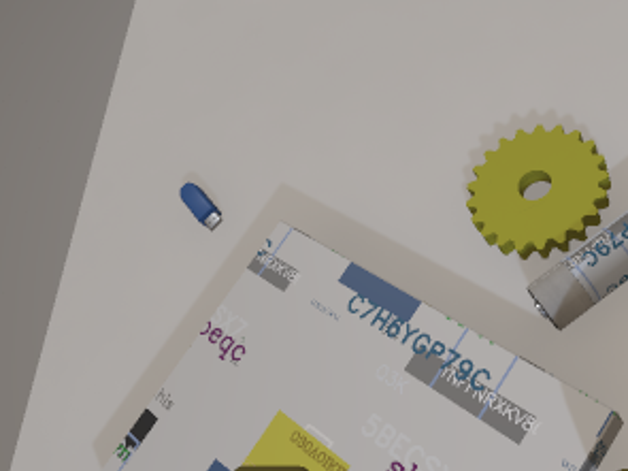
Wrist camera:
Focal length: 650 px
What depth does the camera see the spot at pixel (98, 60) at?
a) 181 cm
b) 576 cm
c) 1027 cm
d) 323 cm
a
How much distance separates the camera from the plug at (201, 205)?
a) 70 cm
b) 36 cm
b
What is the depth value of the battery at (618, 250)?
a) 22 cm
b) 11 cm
a
